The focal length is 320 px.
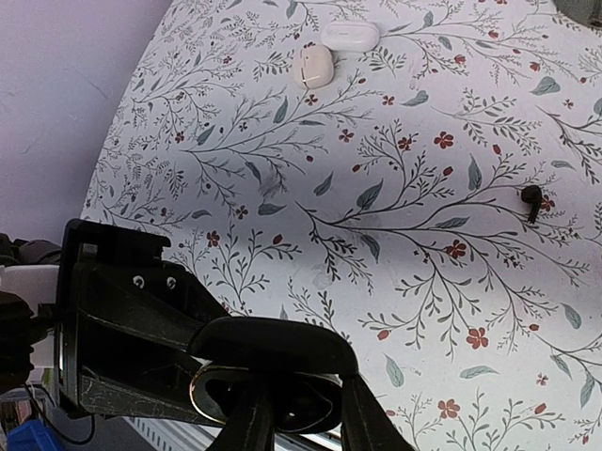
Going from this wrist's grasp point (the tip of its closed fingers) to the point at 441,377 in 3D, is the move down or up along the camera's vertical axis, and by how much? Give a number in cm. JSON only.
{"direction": "down", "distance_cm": 7.1}

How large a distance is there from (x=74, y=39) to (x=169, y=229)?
469mm

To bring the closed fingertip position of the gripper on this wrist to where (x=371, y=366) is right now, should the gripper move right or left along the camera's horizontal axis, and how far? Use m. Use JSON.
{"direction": "right", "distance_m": 0.056}

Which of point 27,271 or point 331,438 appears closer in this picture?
point 27,271

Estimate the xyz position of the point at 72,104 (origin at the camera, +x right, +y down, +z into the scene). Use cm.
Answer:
(-45.3, -23.5, 49.2)

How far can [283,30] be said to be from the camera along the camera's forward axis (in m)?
0.367

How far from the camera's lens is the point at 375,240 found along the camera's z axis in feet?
0.879

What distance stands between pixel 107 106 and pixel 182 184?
14.70 inches

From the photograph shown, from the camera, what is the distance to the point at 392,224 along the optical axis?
26.4 cm

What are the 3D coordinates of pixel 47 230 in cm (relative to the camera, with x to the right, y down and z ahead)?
(-50.5, 1.4, 49.8)

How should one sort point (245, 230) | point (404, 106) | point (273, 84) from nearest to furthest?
point (404, 106), point (245, 230), point (273, 84)

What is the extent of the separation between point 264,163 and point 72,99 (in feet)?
1.570

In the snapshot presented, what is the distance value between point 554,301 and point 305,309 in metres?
0.216

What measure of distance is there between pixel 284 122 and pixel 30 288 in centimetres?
28.6

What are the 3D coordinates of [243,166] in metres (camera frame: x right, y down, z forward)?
(-0.065, -0.063, 0.346)

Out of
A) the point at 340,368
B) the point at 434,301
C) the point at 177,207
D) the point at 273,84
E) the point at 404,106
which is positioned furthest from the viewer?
the point at 177,207

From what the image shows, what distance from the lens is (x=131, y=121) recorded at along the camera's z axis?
1.573ft

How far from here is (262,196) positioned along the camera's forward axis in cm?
32.6

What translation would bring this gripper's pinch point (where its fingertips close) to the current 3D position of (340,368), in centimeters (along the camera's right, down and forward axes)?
(1.0, -0.9, -0.5)

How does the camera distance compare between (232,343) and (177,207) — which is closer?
(232,343)

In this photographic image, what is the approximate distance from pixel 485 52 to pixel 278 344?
322 millimetres

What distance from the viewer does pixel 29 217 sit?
0.461 metres

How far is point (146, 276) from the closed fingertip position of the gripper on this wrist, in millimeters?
83

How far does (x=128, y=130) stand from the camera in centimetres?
47.7

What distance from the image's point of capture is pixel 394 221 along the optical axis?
264 mm

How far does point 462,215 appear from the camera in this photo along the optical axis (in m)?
0.239

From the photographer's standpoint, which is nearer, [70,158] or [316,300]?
[316,300]
